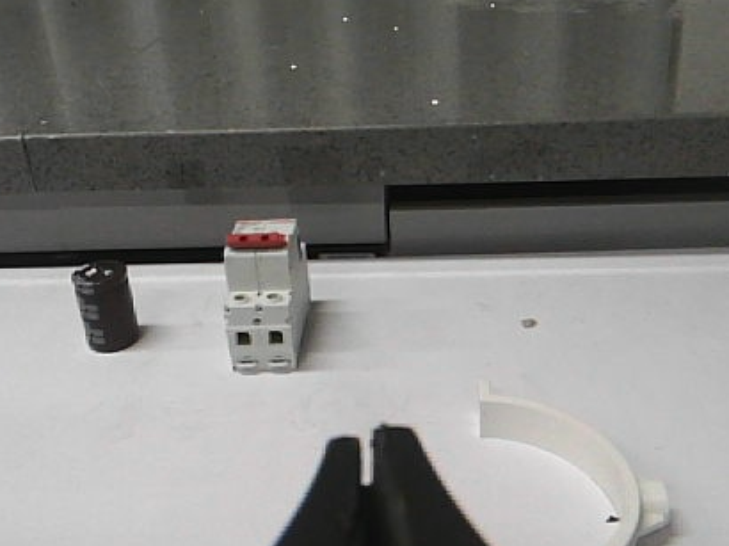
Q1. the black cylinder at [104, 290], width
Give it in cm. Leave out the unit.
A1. 2.9

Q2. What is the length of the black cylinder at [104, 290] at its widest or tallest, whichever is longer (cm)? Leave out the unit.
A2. 5.2

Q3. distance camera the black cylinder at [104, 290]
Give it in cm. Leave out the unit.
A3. 48.8

